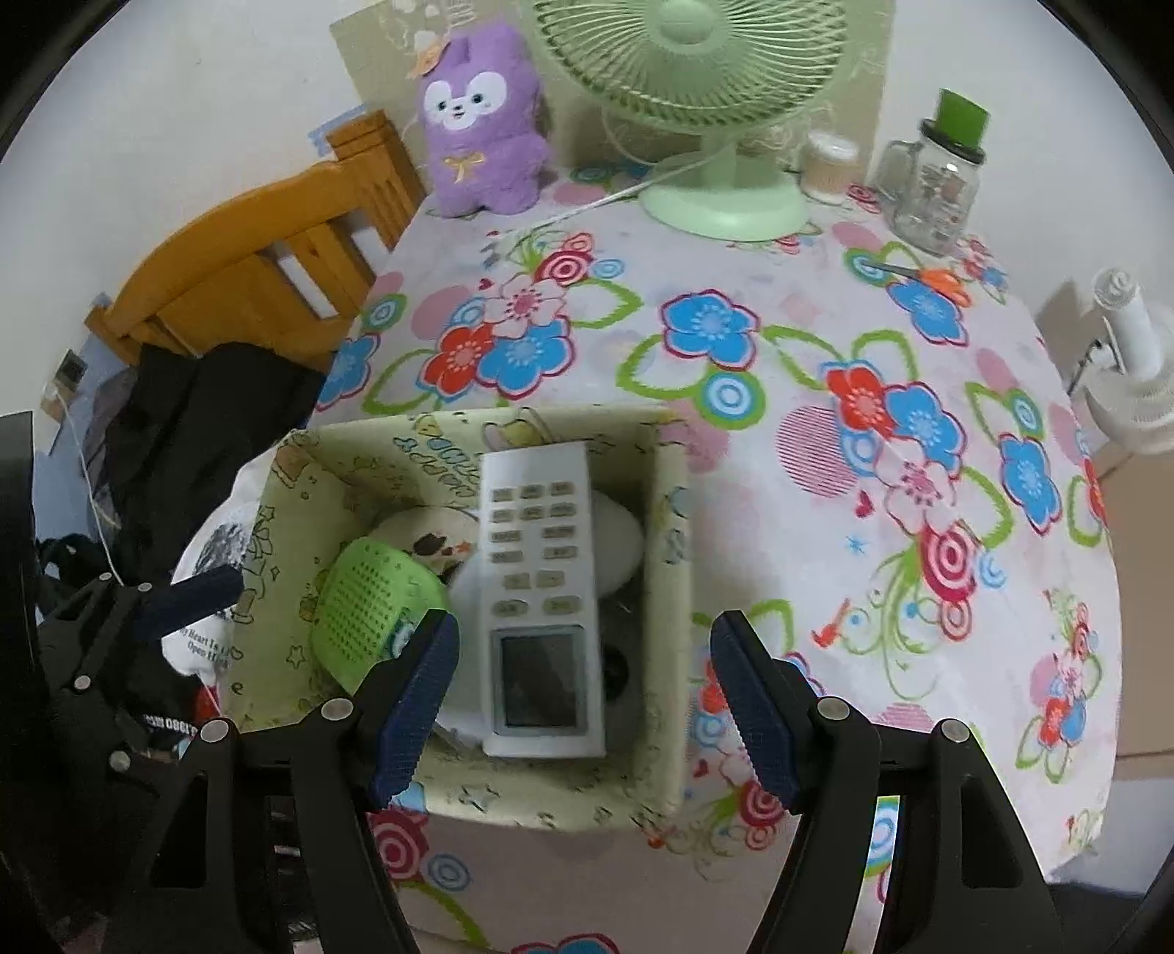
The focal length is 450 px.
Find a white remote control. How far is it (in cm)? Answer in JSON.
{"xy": [540, 621], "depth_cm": 15.7}
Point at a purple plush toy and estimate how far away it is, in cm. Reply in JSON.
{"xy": [486, 153], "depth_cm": 33.6}
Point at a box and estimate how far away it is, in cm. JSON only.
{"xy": [336, 478], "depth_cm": 22.5}
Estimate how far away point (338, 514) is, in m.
0.231
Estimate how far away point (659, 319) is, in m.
0.312
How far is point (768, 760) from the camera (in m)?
0.072
